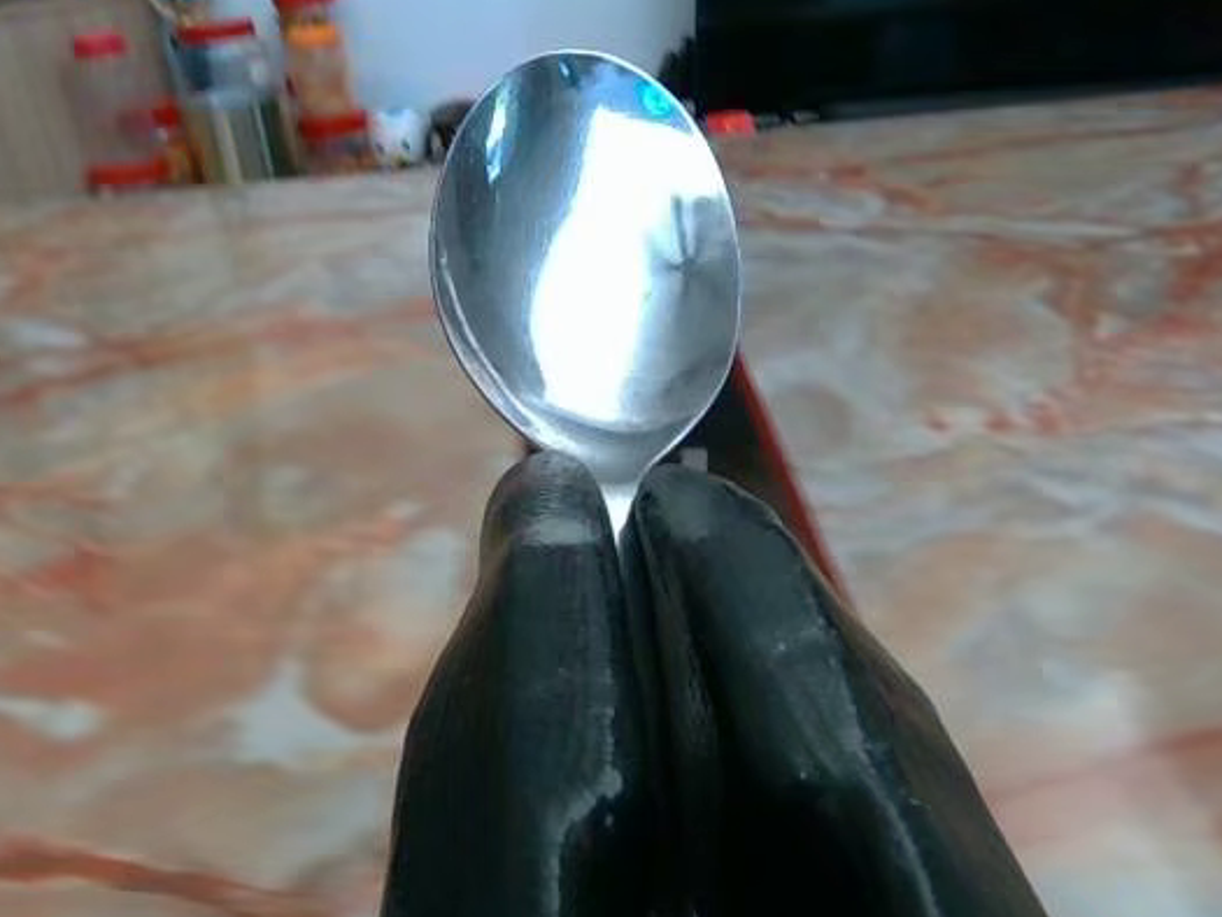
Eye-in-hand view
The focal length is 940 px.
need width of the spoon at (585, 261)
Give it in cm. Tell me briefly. Just about 4.6 centimetres.
